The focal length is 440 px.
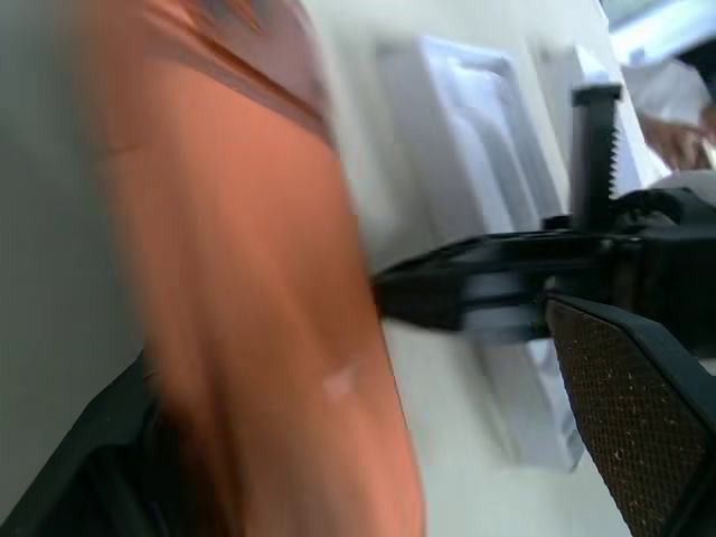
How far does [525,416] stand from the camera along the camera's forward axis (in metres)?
0.186

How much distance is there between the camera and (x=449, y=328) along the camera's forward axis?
0.134 m

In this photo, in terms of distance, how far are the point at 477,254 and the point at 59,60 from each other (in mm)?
113

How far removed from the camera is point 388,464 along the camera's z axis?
0.331 feet

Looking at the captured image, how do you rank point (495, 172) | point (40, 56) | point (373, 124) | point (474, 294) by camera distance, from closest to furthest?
point (40, 56) < point (474, 294) < point (373, 124) < point (495, 172)

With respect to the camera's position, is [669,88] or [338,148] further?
[669,88]

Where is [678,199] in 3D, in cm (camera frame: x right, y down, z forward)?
(10.0, -2.2, 13.5)

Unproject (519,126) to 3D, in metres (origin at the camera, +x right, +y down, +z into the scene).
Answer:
(0.088, -0.078, 0.236)

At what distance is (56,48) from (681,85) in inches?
48.20

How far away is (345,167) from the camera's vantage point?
6.01 inches

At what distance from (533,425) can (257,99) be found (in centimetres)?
16.5

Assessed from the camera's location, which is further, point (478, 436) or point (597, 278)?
point (478, 436)

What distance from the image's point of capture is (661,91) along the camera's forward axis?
94.3cm

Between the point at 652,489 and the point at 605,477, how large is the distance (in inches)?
0.56

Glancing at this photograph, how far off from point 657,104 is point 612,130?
102.1cm

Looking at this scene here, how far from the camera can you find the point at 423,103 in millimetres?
180

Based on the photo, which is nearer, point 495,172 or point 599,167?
point 599,167

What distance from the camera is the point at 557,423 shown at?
0.585ft

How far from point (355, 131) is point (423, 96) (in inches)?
1.49

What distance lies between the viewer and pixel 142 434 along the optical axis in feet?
0.200

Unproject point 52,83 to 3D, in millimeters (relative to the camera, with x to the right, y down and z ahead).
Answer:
(-63, -39, 89)

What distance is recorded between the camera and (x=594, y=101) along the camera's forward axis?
0.142 meters

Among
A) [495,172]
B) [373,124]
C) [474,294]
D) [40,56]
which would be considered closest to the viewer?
[40,56]
